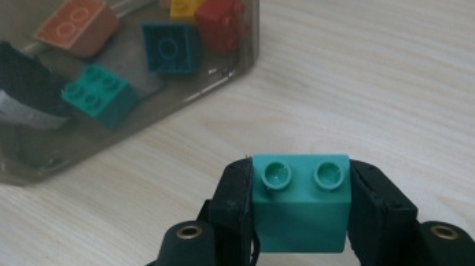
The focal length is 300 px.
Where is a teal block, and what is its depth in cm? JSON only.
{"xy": [301, 187], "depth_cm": 9.3}
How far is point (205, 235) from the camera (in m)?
0.069
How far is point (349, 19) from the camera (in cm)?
23.8
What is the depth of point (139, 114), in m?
0.202
